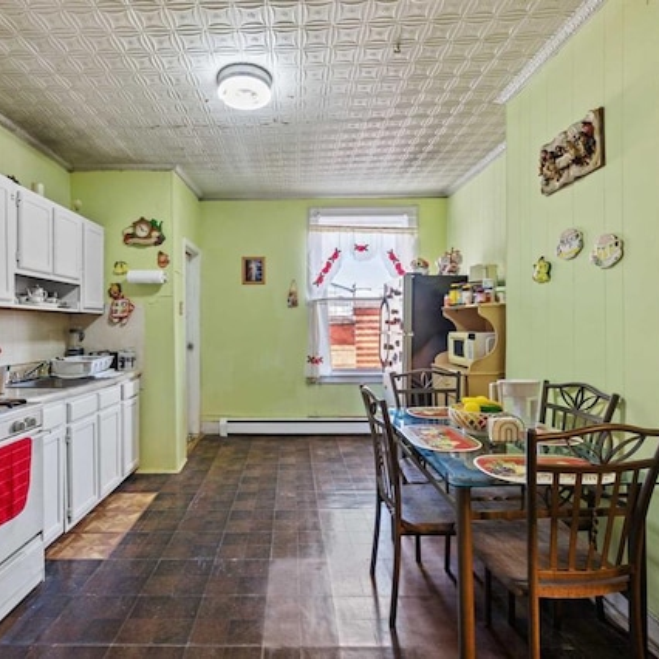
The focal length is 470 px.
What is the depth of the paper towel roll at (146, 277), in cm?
393.6
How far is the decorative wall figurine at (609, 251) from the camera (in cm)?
204.9
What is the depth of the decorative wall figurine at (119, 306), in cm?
402.3
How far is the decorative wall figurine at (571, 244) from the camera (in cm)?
233.4
